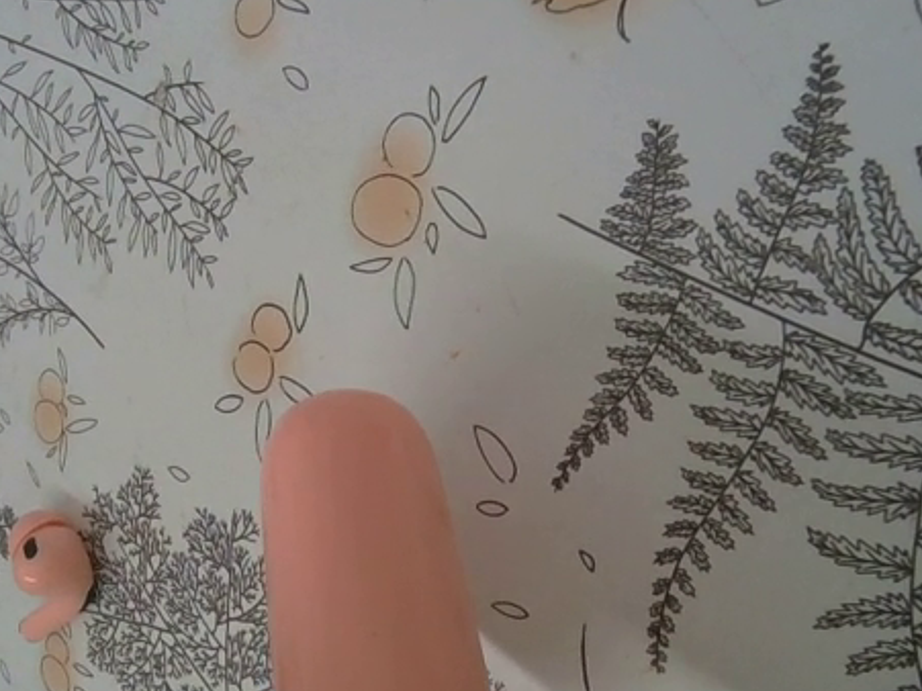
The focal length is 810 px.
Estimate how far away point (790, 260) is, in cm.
9.5
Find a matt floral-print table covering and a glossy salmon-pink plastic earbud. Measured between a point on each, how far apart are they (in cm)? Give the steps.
Matt floral-print table covering: at (683, 240), depth ≈ 10.1 cm
Glossy salmon-pink plastic earbud: at (48, 550), depth ≈ 16.3 cm
Gap across the image ≈ 11.6 cm
Depth gap = 16.3 - 10.1 = 6.2 cm
Straight-line distance = √(gap across the image² + depth gap²) = √(11.6² + 6.2²) = 13.2 cm
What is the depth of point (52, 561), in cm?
16.3
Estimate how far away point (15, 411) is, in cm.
18.2
